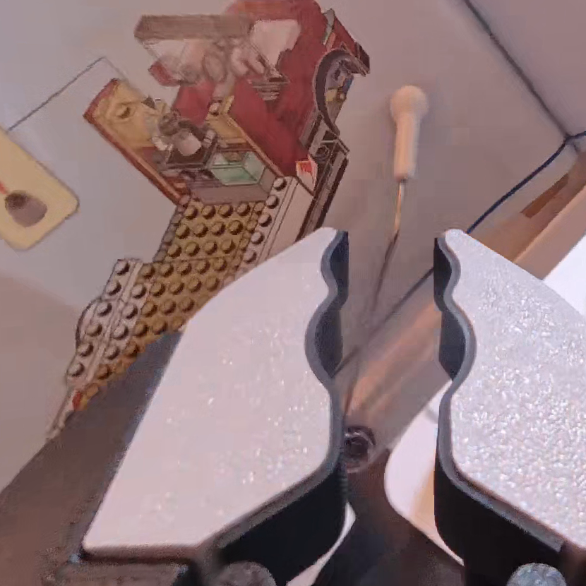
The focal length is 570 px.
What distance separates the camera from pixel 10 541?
0.232 ft

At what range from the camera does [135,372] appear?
92 millimetres

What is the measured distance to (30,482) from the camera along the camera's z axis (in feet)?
0.253

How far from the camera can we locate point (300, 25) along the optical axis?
0.455 feet

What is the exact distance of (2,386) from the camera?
5.55 inches

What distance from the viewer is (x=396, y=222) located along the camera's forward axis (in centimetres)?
14.8

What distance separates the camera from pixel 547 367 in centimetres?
8.2

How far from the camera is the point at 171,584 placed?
0.064 m

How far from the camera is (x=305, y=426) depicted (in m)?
0.079
